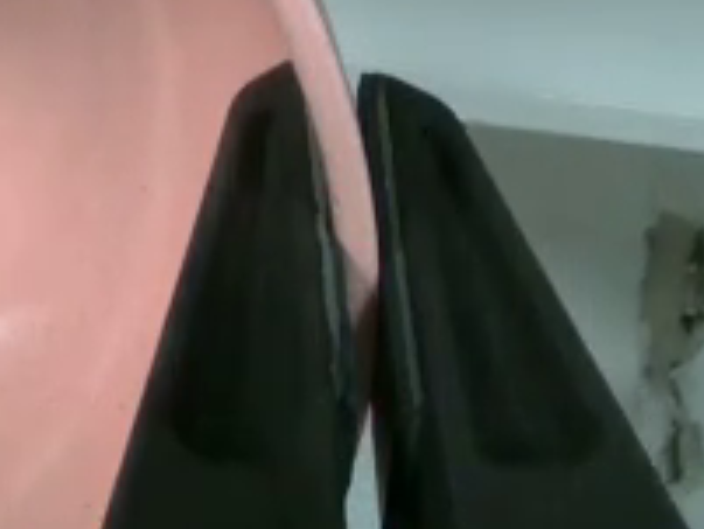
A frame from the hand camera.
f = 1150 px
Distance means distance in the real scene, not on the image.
<question>Estimate the distance that separates the spot at pixel <183, 415> and the spot at pixel <82, 418>.</question>
<answer>about 74 millimeters</answer>
<question>how far between the spot at pixel <47, 211> and the spot at pixel <183, 8></question>
<answer>about 40 millimeters</answer>
<question>Camera-to-spot at pixel <82, 418> range?</question>
<answer>about 152 millimeters</answer>
<question>How far into the scene is the spot at pixel <471, 373>, counting from the camera?</question>
<answer>about 89 millimeters</answer>
<question>Where along the depth axis is the spot at pixel <183, 415>, counting from the camera?</question>
<answer>about 83 millimeters</answer>
<question>In terms of distance to the camera, which is greater: the spot at pixel <579, 474> or the spot at pixel <183, 8>?</question>
<answer>the spot at pixel <183, 8></answer>
<question>camera to the spot at pixel <390, 338> distance pls</question>
<answer>about 92 millimeters</answer>
<question>I want to know how far the spot at pixel <47, 211> is from the camera.</question>
<answer>about 156 millimeters</answer>
